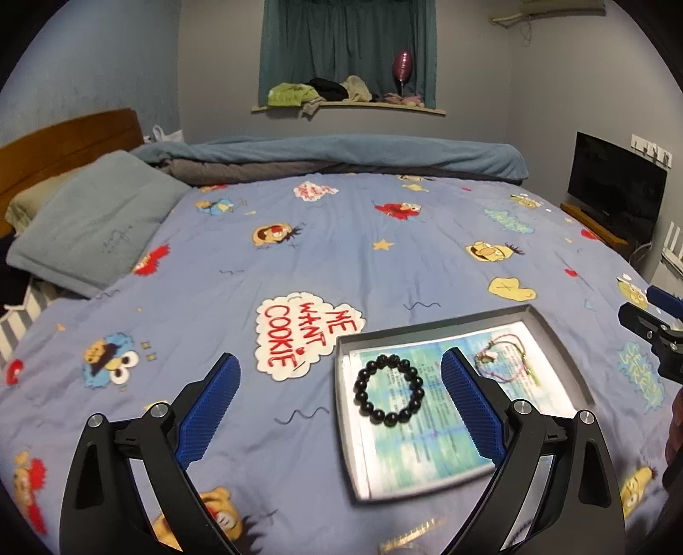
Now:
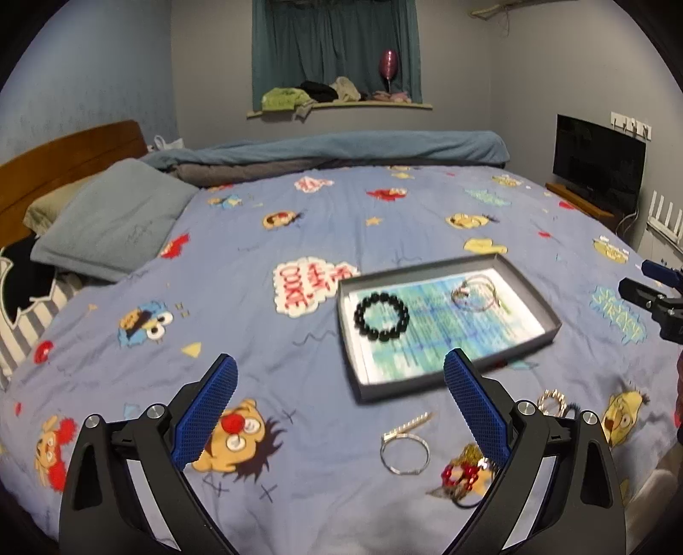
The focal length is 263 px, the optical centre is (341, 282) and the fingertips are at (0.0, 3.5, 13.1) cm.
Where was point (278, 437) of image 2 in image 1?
[256, 542]
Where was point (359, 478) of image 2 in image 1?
out of view
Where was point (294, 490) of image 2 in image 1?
out of view
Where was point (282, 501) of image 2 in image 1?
out of view
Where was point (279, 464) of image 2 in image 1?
out of view
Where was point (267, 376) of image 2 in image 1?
[244, 457]
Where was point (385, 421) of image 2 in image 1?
[384, 529]
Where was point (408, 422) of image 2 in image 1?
[411, 530]
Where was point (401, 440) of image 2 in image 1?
[400, 550]
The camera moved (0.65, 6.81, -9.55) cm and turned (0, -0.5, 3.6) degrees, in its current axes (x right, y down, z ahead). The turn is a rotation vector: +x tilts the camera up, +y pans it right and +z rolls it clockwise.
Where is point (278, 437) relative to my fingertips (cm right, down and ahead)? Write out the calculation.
Match in image 1: (256, 542)
Lens distortion: too large to triangulate
Estimated depth: about 22.9 cm
Right of the camera: about -6.5 cm
Down from the camera: about 15.9 cm
Offset = (right, down, depth) - fingertips = (-6.5, 15.9, 22.9) - (0.0, 3.5, 13.1) = (-6.5, 12.4, 9.8) cm
Between the fingers? no
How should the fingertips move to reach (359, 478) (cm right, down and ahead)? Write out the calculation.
Match in image 1: out of view, so can't triangulate
Estimated depth: about 19.3 cm
Right of the camera: about 1.6 cm
Down from the camera: about 18.2 cm
Offset = (right, down, depth) - fingertips = (1.6, 18.2, 19.3) - (0.0, 3.5, 13.1) = (1.6, 14.7, 6.2) cm
Between the fingers? no
